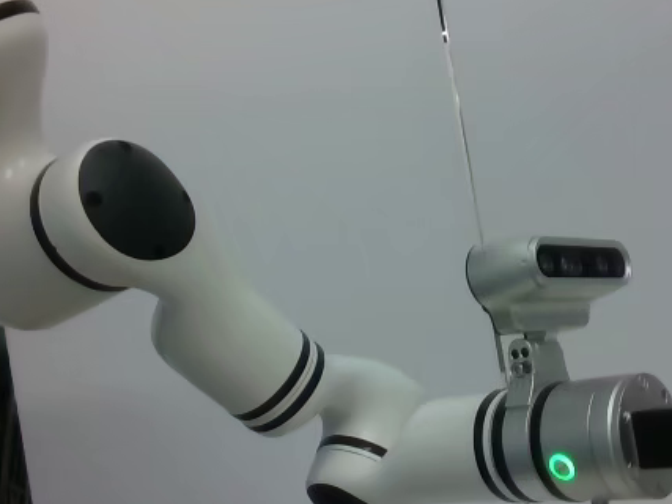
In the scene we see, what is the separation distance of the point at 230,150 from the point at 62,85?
150 millimetres

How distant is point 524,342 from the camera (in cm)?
53.8

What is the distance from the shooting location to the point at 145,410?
82.4cm

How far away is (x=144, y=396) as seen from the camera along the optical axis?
2.704 ft

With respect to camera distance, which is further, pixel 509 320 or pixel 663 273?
pixel 663 273

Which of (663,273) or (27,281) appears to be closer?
(27,281)

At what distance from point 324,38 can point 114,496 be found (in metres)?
0.430

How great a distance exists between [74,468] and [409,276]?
32.4 centimetres

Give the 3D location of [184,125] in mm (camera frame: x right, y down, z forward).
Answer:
(-129, -109, 835)

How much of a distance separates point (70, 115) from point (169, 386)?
245 mm

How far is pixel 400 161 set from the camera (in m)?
0.834

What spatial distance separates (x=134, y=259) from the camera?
471 millimetres

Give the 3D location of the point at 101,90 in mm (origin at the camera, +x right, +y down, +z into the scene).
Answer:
(-198, -137, 836)

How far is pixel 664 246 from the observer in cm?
83.1

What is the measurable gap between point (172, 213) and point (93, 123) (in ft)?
1.258

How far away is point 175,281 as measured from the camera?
0.493 meters

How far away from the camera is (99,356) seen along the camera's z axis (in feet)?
2.709

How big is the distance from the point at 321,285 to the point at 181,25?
254 millimetres

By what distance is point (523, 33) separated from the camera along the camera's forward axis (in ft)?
2.734

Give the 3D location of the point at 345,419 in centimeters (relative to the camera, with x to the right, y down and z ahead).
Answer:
(0.6, 10.3, 58.6)

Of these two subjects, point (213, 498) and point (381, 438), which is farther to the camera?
point (213, 498)
